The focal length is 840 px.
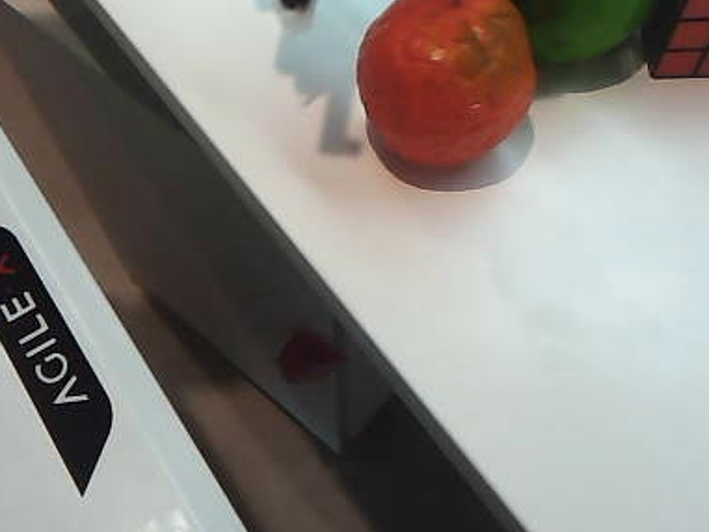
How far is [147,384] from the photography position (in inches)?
13.80

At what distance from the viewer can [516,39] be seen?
34.2 cm

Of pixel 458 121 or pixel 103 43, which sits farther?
pixel 103 43

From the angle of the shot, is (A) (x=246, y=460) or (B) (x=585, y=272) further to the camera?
(A) (x=246, y=460)

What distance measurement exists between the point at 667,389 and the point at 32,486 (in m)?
0.25

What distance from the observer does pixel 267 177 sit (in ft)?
1.26

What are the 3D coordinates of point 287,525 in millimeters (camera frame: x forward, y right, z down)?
(1039, -82, 317)

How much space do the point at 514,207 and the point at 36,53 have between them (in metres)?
0.47

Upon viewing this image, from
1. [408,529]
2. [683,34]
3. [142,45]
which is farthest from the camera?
[408,529]

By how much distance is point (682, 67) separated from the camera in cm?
39.9

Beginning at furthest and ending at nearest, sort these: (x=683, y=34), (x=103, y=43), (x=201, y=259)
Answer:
(x=201, y=259) > (x=103, y=43) > (x=683, y=34)

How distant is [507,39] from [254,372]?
77.1 cm

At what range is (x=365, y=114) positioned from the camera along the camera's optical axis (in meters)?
0.40

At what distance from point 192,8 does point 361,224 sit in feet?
0.51

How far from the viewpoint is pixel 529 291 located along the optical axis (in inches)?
14.08

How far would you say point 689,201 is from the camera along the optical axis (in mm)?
377

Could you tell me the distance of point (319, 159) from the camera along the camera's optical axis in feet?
1.27

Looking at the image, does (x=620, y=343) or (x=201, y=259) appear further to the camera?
(x=201, y=259)

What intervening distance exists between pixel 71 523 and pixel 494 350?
7.00 inches

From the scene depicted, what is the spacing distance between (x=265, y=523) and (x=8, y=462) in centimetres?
75.3

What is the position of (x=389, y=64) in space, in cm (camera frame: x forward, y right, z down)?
(33.7, 1.4, -8.0)

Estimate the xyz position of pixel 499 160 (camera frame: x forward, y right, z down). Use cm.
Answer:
(38.7, 6.5, -4.7)

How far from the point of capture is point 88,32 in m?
0.61
